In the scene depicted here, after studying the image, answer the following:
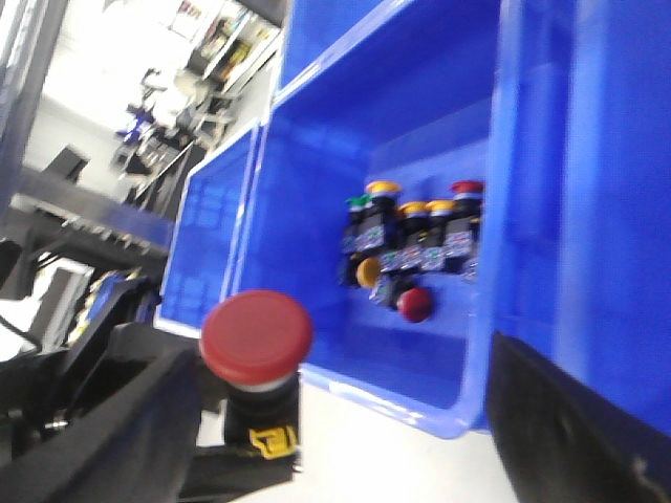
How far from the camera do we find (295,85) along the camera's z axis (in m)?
0.626

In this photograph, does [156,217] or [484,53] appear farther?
[156,217]

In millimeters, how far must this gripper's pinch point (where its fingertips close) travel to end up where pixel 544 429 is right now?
43

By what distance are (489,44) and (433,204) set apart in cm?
16.4

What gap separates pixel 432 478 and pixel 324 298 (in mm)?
270

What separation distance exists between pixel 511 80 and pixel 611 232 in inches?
4.48

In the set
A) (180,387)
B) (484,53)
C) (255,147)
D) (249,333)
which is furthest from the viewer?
(255,147)

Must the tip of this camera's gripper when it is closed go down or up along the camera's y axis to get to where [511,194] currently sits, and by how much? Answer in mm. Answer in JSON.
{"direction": "up", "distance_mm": 57}

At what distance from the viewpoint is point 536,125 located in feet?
0.982

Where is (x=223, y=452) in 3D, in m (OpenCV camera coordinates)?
(-0.039, 0.076, 0.186)

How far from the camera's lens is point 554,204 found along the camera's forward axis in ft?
0.956

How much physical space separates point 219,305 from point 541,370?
0.374 ft

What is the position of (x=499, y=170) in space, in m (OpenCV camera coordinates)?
(0.094, -0.039, 0.291)

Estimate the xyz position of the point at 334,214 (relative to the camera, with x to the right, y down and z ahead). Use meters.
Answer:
(0.004, -0.035, 0.708)

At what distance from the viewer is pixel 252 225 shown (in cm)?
65.0

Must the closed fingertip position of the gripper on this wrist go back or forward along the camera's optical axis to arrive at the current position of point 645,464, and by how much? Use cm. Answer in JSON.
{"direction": "back", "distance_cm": 5.0}

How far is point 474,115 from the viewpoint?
1.875 feet

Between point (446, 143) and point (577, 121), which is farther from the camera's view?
point (446, 143)

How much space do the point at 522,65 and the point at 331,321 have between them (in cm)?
45.4

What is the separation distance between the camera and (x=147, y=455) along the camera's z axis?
0.088 metres

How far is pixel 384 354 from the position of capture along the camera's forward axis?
1.989 ft

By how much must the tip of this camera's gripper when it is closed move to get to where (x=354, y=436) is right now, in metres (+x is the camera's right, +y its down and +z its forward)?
(0.023, 0.199, 0.491)

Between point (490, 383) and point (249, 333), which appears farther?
point (249, 333)

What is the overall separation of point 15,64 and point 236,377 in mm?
905

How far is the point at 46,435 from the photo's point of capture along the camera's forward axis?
187mm

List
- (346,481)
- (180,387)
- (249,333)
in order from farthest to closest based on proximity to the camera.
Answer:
1. (346,481)
2. (249,333)
3. (180,387)

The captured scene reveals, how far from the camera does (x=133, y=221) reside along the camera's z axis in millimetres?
1043
